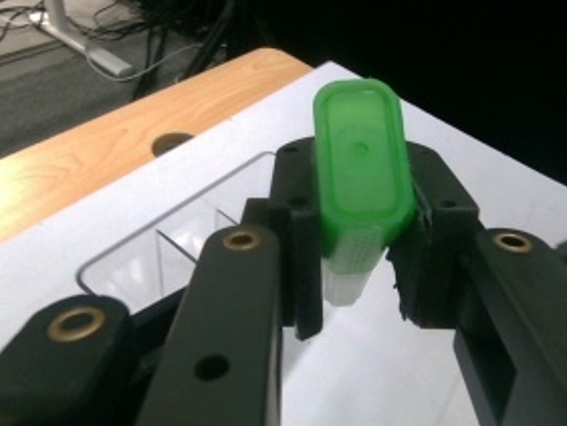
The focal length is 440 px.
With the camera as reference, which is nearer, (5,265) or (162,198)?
(5,265)

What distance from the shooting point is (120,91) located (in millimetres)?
1542

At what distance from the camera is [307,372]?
278mm

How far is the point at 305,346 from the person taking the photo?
290mm

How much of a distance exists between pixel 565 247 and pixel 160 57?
1616 mm

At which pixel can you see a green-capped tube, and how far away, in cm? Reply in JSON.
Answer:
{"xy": [358, 166], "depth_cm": 8.8}

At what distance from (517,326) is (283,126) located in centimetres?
41.5

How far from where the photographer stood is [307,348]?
0.290 m

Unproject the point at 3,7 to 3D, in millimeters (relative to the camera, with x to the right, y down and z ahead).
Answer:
(-1053, -778, 1757)

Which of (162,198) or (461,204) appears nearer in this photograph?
(461,204)

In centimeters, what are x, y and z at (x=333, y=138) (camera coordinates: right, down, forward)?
(1.1, -1.5, 9.0)

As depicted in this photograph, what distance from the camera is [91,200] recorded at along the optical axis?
0.352 meters

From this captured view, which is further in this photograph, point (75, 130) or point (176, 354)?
point (75, 130)

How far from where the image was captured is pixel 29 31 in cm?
169.5

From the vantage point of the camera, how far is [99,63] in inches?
61.30

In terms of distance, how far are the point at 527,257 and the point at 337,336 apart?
24.0 cm

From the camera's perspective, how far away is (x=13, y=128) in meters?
1.323

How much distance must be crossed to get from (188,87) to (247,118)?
0.100 m
